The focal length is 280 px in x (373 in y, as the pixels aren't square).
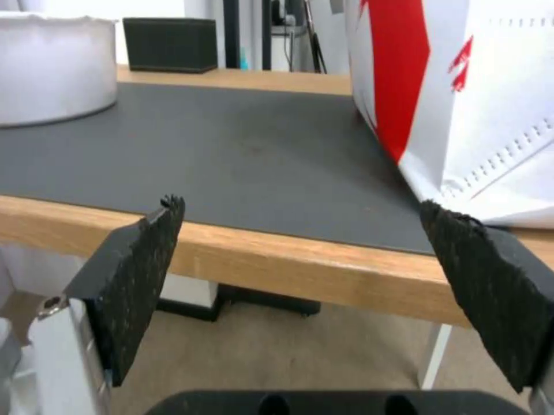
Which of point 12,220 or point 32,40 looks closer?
point 12,220

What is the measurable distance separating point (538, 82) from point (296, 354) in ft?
3.379

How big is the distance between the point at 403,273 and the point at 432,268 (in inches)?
0.77

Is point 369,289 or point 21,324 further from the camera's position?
point 21,324

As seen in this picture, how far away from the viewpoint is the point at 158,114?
42.7cm

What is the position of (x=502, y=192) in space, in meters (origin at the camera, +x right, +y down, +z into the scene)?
(0.156, -0.008, 0.194)

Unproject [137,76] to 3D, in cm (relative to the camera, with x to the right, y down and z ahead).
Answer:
(-34.7, -24.4, 68.9)

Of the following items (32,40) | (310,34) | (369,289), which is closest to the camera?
(369,289)

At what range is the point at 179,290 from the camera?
1184 millimetres

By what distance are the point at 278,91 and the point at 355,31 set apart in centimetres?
32.7

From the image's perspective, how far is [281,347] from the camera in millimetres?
1097

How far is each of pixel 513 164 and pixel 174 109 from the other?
1.409 feet

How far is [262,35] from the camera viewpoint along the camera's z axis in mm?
1415

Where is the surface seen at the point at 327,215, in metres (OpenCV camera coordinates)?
(0.038, 0.004, 0.216)

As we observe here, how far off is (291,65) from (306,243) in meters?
1.927

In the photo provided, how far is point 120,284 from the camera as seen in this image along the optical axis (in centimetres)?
7.9

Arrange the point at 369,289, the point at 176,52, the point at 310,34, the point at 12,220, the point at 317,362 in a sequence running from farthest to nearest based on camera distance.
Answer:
1. the point at 310,34
2. the point at 317,362
3. the point at 176,52
4. the point at 12,220
5. the point at 369,289

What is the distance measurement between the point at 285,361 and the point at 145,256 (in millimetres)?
1054

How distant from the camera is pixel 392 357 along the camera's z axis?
1.083m

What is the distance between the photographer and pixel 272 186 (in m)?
0.253

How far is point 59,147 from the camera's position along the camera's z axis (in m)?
0.322

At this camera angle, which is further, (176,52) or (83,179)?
(176,52)

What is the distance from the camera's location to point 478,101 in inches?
7.15
